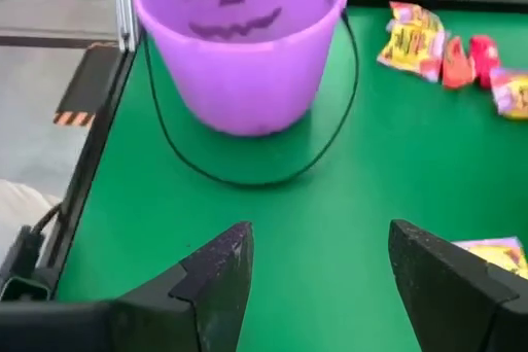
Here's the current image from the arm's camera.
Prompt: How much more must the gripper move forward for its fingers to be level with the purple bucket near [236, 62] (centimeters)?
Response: The forward offset of the purple bucket near [236, 62] from the gripper's fingertips along the gripper's pointing direction is 15.6cm.

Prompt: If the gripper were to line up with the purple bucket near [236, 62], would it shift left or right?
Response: Relative to the end effector, the purple bucket near [236, 62] falls on the left.

